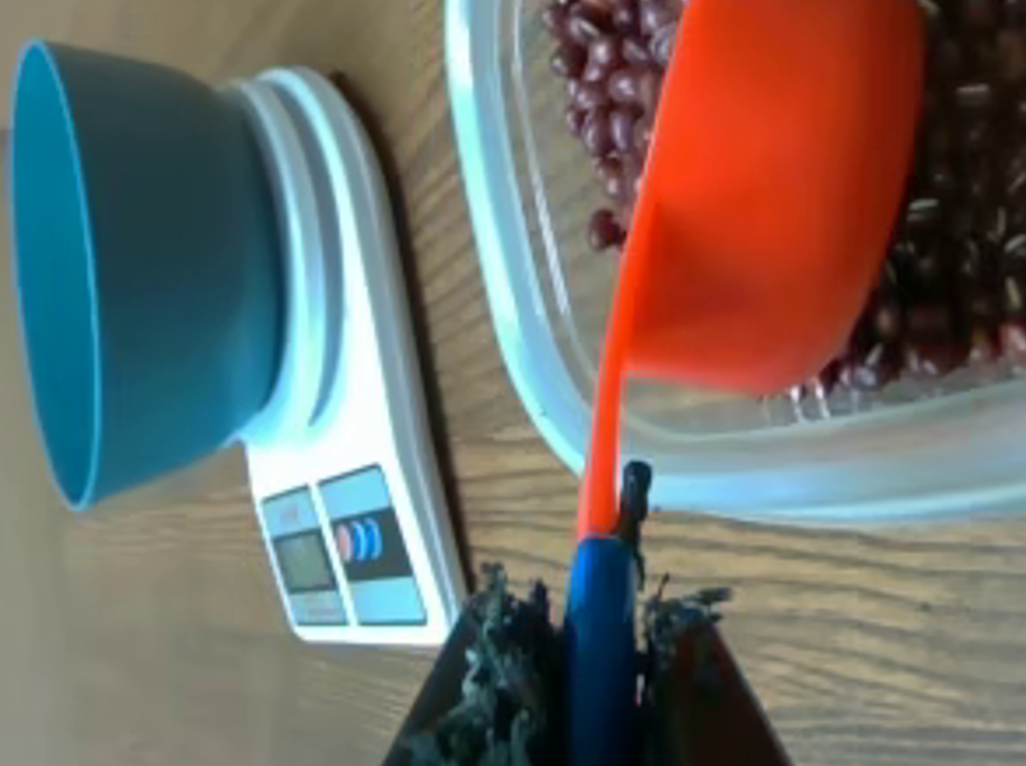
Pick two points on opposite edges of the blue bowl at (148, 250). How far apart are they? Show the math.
Actual size: about 13.7 cm
Edges: (129, 59), (166, 470)
Size in the image = sqrt((166 - 129)^2 + (470 - 59)^2) = 413 px
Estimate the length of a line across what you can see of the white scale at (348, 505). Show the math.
Actual size: about 20.8 cm
Edges: (267, 75), (377, 642)
Size in the image = sqrt((377 - 267)^2 + (642 - 75)^2) = 578 px
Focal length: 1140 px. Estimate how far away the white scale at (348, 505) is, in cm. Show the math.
Depth = focal length * actual size / size in the image = 1140 * 20.8 / 578 = 41.0 cm
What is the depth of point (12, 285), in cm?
110.2
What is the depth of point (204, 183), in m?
0.365
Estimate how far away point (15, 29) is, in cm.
86.1
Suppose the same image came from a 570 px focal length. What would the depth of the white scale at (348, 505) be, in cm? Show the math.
Depth = focal length * actual size / size in the image = 570 * 20.8 / 578 = 20.5 cm
